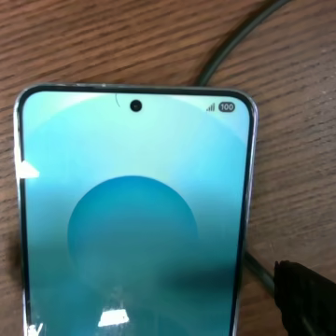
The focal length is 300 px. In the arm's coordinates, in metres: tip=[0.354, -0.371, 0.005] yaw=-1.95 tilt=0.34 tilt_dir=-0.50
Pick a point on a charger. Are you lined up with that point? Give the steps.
Charger: pixel (222, 54)
Going straight down, the gripper lands at: (137, 273)
Gap right in the image ≈ 0.027 m
Gap up in the image ≈ 0.070 m
Image right, in the arm's axes = (cos(yaw), sin(yaw)) = (cos(-1.95), sin(-1.95)) = (-0.370, -0.929)
Image up, in the arm's axes = (-sin(yaw), cos(yaw)) = (0.929, -0.370)
Move = gap right × image right + gap up × image up = 0.027 × (-0.370, -0.929) + 0.070 × (0.929, -0.370) = (0.055, -0.051) m
Goal = tip + move = (0.354, -0.371) + (0.055, -0.051) = (0.409, -0.422) m
Length of the move = √(0.055² + (-0.051)²) = 0.075 m
Lined up (within 0.02 m)? 0.075 ≥ 0.02, so no
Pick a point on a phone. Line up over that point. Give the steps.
Phone: pixel (135, 232)
Going straight down, the gripper lands at: (137, 273)
Gap right in the image ≈ 0.000 m
Gap up in the image ≈ 0.014 m
Image right, in the arm's axes = (cos(yaw), sin(yaw)) = (cos(-1.95), sin(-1.95)) = (-0.370, -0.929)
Image up, in the arm's axes = (-sin(yaw), cos(yaw)) = (0.929, -0.370)
Move = gap right × image right + gap up × image up = 0.000 × (-0.370, -0.929) + 0.014 × (0.929, -0.370) = (0.013, -0.005) m
Goal = tip + move = (0.354, -0.371) + (0.013, -0.005) = (0.367, -0.376) m
Length of the move = √(0.013² + (-0.005)²) = 0.014 m
Lined up already (within 0.02 m)? 0.014 < 0.02, so yes
